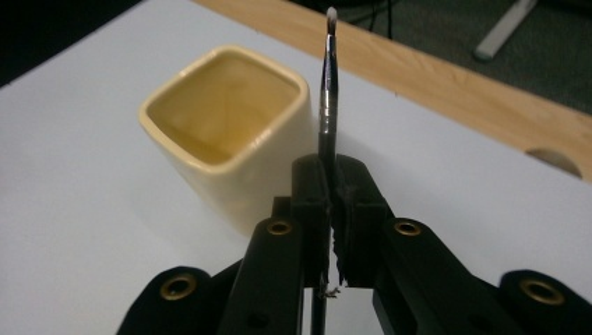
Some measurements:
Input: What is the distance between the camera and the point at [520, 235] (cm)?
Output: 22.6
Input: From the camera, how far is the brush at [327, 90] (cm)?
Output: 10.3
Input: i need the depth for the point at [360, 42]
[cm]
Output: 39.0
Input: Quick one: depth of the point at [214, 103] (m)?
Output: 0.223
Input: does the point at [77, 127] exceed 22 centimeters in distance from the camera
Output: yep
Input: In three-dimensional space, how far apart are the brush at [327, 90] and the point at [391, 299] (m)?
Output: 0.067
